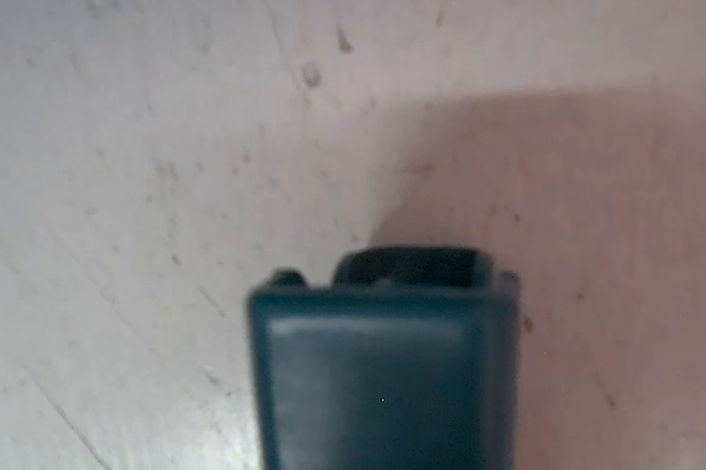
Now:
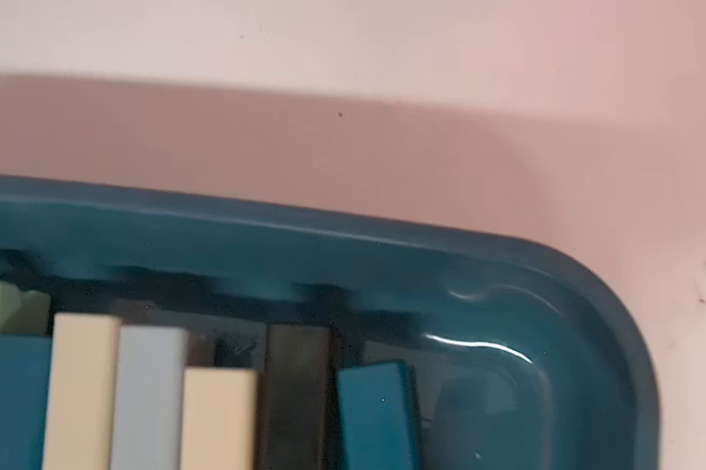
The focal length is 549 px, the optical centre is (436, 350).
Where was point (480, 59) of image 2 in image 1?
out of view
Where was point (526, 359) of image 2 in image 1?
out of view
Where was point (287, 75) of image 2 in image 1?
out of view
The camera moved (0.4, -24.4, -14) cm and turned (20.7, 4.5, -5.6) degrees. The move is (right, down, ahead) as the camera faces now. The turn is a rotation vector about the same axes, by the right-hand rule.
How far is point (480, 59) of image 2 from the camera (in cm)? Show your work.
Same point in image 1: out of view, so can't triangulate
Estimated depth ~ 24.7 cm
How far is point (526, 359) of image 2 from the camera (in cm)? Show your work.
Same point in image 1: out of view, so can't triangulate
Estimated depth ~ 23.4 cm
